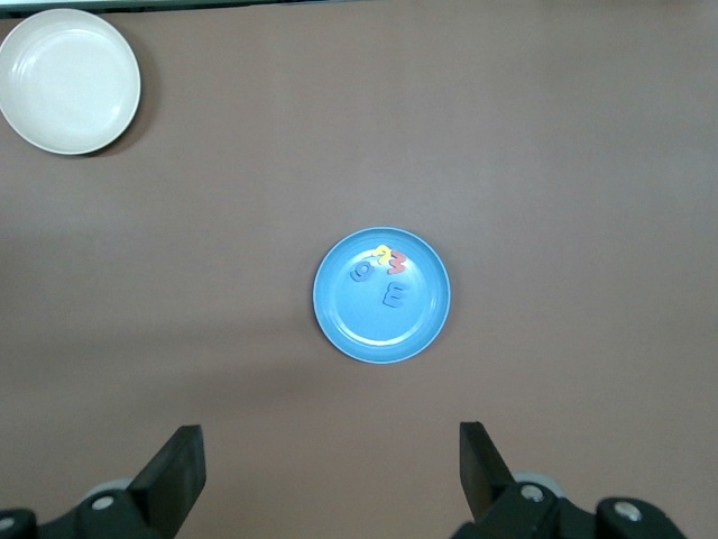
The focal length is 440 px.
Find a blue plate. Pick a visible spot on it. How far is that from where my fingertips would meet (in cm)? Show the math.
Where the fingertips would meet: at (332, 429), depth ≈ 16.4 cm
Blue plate: at (383, 291), depth ≈ 64.3 cm
Forward = object depth - fingertip depth = 64.3 - 16.4 = 47.9 cm
Right of the fingertips ≈ 4.3 cm
Down from the fingertips ≈ -3.0 cm
Distance = √(forward² + right² + down²) = √(47.9² + 4.3² + (-3.0)²) = 48.2 cm
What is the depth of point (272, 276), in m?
0.642
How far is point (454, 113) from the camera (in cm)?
64.1
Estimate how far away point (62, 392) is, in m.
0.638
